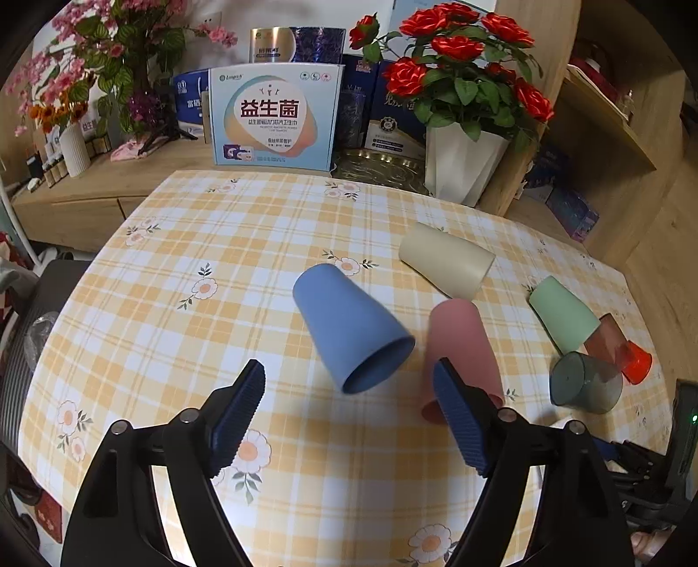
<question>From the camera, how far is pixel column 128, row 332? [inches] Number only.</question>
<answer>8.5</answer>
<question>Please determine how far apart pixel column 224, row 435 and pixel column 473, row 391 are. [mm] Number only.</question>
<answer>86</answer>
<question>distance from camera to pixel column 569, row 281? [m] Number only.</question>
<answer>0.393</answer>
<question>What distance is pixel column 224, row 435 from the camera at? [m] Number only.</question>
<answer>0.069</answer>
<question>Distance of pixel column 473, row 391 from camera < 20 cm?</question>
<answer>Yep</answer>
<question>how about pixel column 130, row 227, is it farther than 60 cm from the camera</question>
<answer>Nope</answer>
